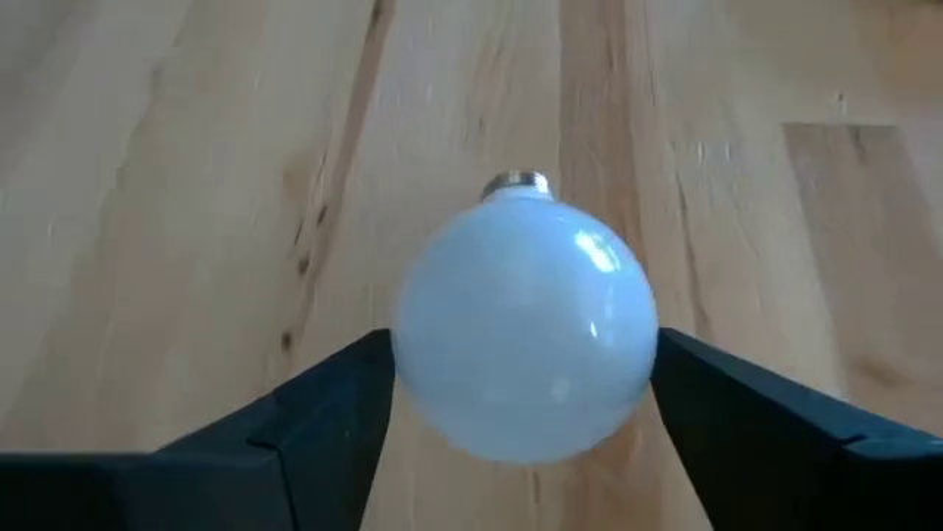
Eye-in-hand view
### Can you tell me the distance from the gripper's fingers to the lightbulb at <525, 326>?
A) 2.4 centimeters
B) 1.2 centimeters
A

